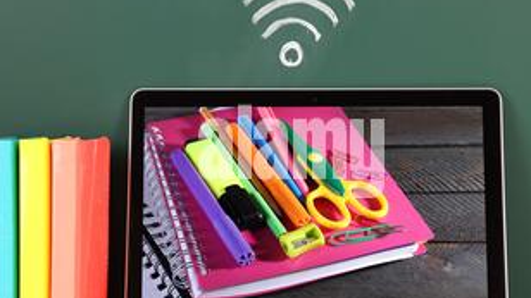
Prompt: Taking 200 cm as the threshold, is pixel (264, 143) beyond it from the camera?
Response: No

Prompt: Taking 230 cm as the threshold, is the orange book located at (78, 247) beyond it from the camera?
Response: No

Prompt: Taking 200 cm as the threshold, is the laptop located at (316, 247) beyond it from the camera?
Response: No

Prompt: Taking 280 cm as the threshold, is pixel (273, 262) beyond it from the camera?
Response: No

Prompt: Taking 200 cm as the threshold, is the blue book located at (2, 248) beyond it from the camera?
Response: No

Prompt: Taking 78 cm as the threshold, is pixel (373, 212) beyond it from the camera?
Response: Yes

